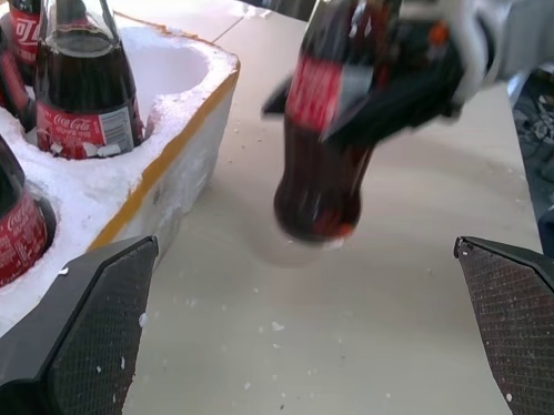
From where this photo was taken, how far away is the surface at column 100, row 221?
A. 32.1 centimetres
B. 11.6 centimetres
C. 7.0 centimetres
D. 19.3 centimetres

D

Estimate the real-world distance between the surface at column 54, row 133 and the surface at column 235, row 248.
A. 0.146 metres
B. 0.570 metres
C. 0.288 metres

A

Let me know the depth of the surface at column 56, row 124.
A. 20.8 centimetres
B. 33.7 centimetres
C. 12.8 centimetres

A

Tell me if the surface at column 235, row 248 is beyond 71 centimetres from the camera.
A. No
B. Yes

A

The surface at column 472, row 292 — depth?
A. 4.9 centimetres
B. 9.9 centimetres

B

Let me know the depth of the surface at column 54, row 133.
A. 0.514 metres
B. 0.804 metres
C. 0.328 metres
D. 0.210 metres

D

